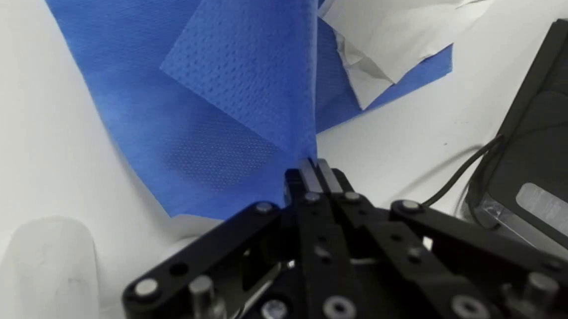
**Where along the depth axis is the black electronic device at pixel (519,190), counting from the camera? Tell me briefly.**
The depth is 50.5cm.

